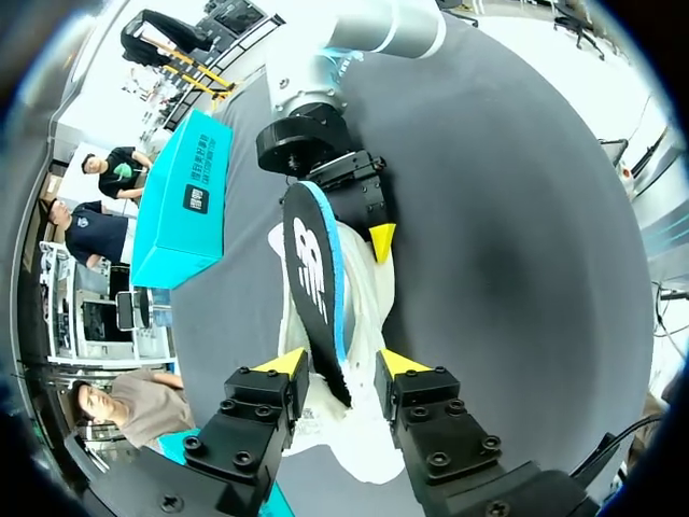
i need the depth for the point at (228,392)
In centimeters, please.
7.3 cm

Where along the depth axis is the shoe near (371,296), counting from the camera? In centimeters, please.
18.5 cm

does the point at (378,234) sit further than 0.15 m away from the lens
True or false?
True

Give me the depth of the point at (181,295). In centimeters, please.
47.3 cm

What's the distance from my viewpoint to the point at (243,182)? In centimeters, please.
39.6 cm

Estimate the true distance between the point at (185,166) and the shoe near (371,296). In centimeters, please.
42.8 cm

